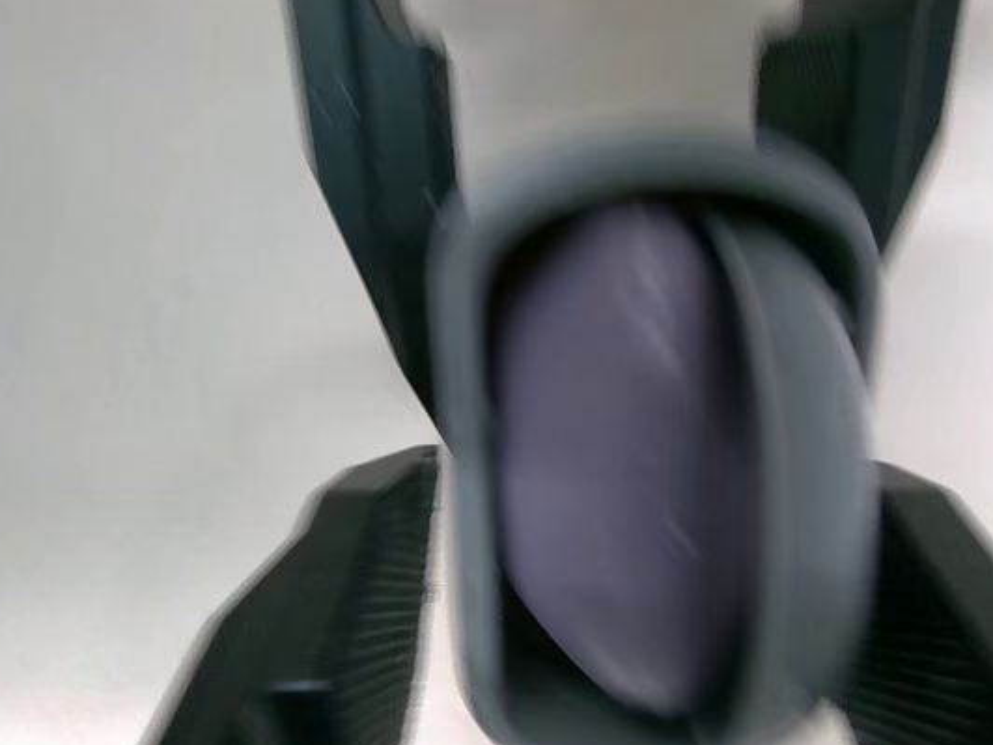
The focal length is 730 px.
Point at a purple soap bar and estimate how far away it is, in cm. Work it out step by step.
Position in the image: (622, 432)
Endpoints: (613, 208), (634, 708)
Apparent span = √((634 − 613)² + (708 − 208)²) = 500 px
True span ≈ 4.5 cm
Depth = focal length × true span / apparent span = 730 × 4.5 / 500 = 6.6 cm
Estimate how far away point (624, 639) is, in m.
0.064
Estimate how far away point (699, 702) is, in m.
0.065
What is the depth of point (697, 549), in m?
0.060
